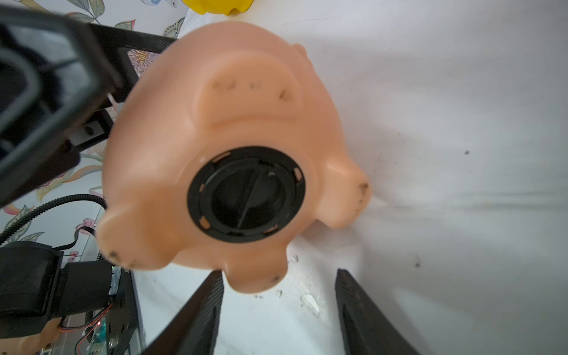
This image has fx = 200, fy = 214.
> Do I correct left or right to get aligned with the piggy bank at (229,164)?
left
> Using the camera on my hand, how far up or down is the piggy bank at (229,164) from where I point (mm)? No need to be exact.
up: 59
